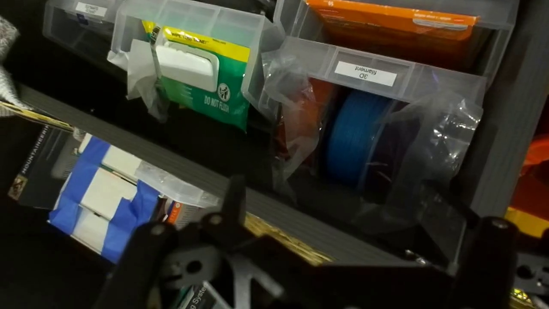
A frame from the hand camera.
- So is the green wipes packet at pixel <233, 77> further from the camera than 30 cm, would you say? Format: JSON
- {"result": true}
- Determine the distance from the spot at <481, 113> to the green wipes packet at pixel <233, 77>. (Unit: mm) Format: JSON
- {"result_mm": 335}
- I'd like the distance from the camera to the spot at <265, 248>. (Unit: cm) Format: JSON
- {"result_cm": 9.1}
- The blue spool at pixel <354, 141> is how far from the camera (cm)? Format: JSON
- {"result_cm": 48.4}
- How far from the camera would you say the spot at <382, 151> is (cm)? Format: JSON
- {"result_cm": 42.3}
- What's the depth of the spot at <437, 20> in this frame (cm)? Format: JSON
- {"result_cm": 38.5}
